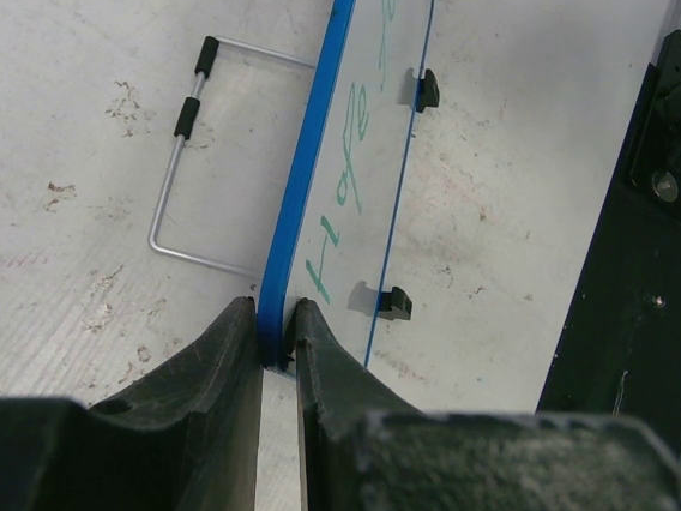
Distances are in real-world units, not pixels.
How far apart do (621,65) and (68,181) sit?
1.590 feet

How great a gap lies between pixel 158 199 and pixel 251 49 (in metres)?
0.13

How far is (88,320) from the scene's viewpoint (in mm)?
283

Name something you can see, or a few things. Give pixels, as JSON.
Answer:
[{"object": "wire stand", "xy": [187, 118]}]

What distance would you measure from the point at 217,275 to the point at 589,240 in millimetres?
304

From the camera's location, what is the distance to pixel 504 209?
1.351ft

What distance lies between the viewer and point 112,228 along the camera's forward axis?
298 mm

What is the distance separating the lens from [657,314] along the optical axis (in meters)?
0.45

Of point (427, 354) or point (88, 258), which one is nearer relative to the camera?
point (88, 258)

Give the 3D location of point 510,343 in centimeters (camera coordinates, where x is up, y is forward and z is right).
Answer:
(-6.4, 38.9, 12.2)

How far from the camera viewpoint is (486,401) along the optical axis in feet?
1.22

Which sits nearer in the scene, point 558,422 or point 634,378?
point 558,422

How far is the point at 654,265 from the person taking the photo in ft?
1.51

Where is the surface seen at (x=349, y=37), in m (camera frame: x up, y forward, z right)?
(0.064, 0.152, 0.002)

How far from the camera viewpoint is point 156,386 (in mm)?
82

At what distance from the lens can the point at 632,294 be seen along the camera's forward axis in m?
0.44

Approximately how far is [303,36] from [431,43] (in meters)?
0.11

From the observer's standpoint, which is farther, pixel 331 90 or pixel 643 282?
pixel 643 282
